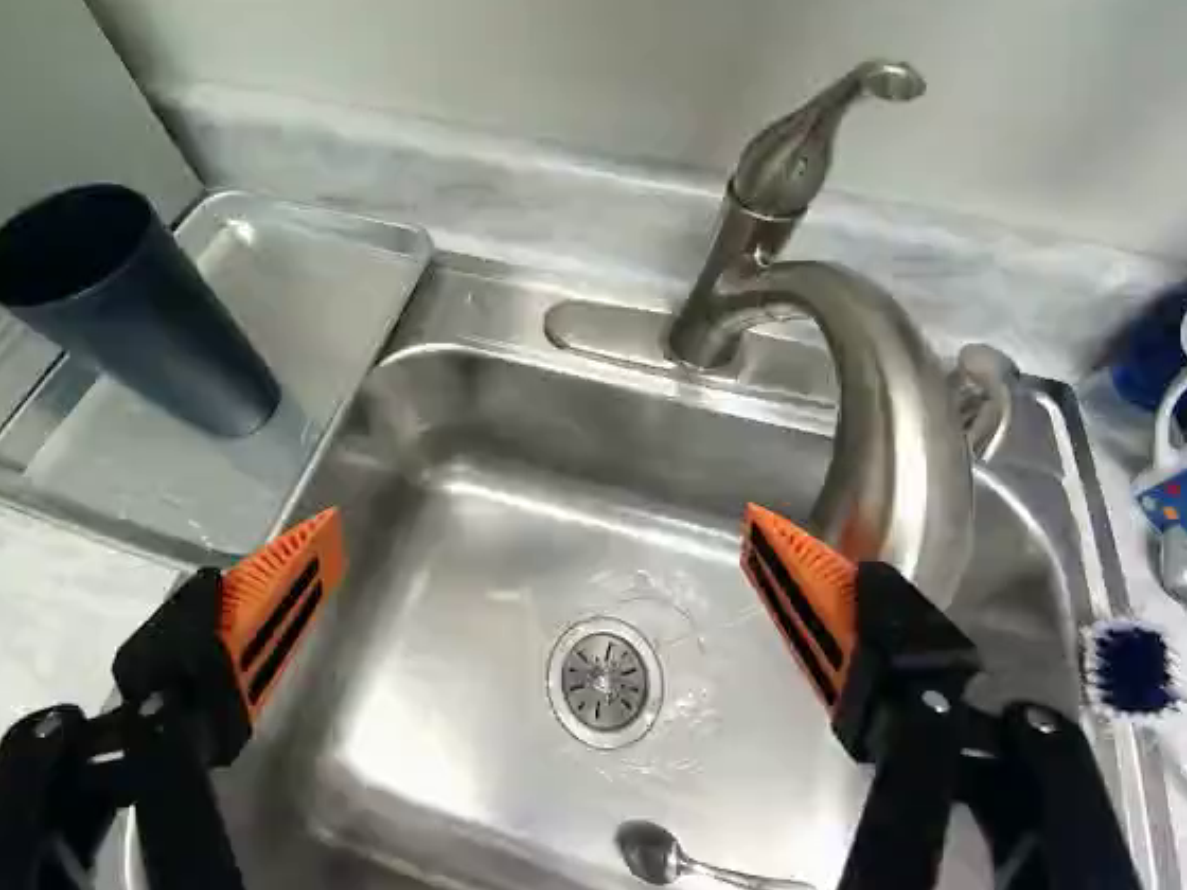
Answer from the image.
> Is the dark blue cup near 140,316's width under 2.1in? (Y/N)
N.
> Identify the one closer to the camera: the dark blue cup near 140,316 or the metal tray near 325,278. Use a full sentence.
Comparing the dark blue cup near 140,316 and the metal tray near 325,278, the smaller distance from the camera belongs to the dark blue cup.
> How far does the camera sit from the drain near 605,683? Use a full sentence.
From the look of it, the drain near 605,683 is 19.6in from the camera.
